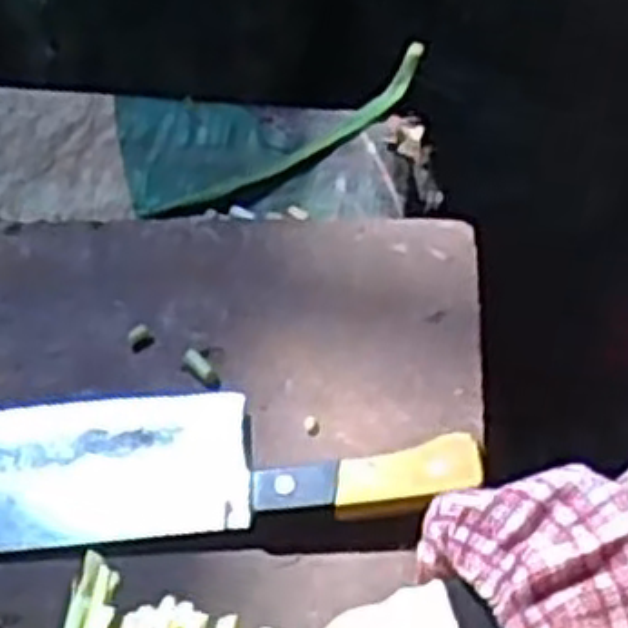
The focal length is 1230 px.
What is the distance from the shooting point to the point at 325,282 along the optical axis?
58.3 cm

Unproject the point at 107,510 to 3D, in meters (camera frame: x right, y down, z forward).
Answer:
(-0.087, 0.083, 0.522)

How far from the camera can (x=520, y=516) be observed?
357 mm

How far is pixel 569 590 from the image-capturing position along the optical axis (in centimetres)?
33.6

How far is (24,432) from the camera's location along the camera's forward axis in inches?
21.39

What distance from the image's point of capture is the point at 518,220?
0.97 metres

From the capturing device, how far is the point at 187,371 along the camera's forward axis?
559 mm

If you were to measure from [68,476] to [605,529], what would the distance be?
0.876 feet

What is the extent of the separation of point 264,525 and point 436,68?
1.613 ft

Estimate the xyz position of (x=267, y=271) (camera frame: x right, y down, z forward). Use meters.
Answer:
(-0.021, -0.020, 0.589)

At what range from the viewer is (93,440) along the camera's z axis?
540mm

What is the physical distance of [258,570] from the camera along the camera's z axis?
1.643ft

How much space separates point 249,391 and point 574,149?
18.15 inches

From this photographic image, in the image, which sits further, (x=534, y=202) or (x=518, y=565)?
(x=534, y=202)

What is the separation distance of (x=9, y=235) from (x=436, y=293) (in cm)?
21.0

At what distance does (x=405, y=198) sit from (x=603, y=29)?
28.0 cm

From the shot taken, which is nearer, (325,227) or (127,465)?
(127,465)

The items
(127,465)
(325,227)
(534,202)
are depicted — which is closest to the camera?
(127,465)

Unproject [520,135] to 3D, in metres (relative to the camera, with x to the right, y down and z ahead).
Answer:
(0.153, -0.132, 0.919)

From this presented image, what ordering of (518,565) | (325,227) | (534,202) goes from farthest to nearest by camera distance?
(534,202)
(325,227)
(518,565)

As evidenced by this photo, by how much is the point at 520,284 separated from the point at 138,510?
52.7cm

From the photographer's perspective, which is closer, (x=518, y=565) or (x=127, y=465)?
(x=518, y=565)

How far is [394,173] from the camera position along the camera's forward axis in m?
0.64
